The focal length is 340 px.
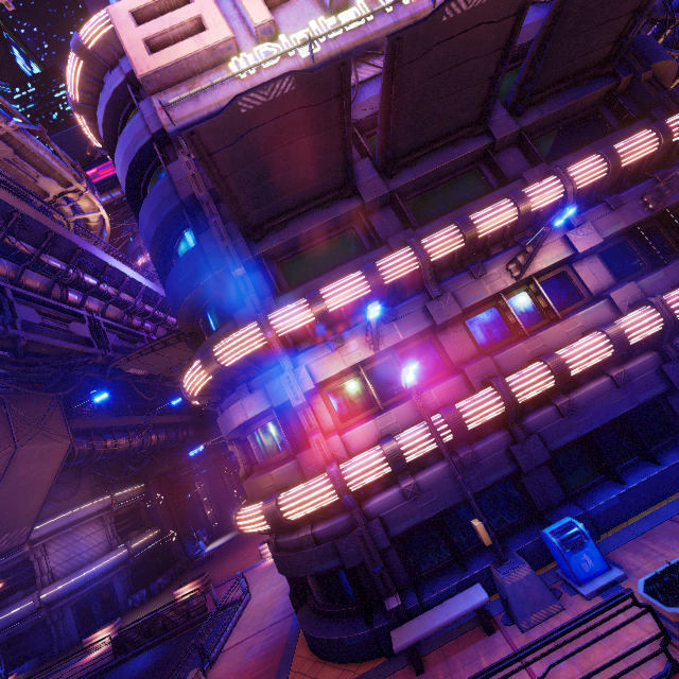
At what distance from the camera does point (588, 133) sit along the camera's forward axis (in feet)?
40.3

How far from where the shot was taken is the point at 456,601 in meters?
8.16

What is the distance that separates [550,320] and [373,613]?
32.7 feet

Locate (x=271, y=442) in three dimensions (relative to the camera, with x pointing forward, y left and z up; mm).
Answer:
(11008, 2219, -3354)

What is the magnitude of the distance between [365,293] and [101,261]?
15427 millimetres

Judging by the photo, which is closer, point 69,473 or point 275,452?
point 275,452

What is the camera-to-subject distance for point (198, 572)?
27922 mm

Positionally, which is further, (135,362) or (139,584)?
(139,584)

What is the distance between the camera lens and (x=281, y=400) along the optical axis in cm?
993

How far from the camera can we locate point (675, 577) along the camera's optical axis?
5891mm

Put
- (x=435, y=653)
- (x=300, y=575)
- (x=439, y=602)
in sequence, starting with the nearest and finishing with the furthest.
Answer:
(x=435, y=653) → (x=439, y=602) → (x=300, y=575)

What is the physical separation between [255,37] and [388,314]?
10.5m

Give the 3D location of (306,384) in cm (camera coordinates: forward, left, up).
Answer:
(1009, 99, -134)

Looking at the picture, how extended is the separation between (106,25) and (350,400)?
16484 mm

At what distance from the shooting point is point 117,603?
27.4m

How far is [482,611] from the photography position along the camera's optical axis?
778 cm

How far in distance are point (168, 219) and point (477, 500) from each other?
1375cm

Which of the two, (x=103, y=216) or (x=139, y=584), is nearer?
(x=103, y=216)

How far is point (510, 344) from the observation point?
10.5m

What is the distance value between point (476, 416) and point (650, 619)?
4.66 metres

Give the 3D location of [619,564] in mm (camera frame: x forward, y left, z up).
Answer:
(7812, -6433, -5188)

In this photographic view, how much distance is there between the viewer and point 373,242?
11.6 m

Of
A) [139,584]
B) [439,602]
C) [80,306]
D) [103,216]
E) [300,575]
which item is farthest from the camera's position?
[139,584]
